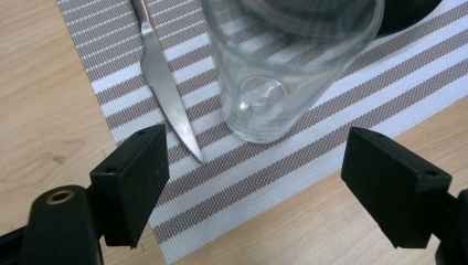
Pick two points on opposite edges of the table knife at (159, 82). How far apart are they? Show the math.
Actual size ≈ 1.7 cm
Endpoints: (151, 86), (172, 78)
Apparent size = sqrt((172 - 151)^2 + (86 - 78)^2) = 22 px
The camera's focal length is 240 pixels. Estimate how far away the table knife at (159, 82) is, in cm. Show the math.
Depth = focal length * actual size / apparent size = 240 * 1.7 / 22 = 18.5 cm
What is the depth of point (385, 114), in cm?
18.6
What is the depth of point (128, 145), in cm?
8.3
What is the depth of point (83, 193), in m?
0.065
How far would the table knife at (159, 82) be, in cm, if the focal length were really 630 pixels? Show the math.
Depth = focal length * actual size / apparent size = 630 * 1.7 / 22 = 48.7 cm
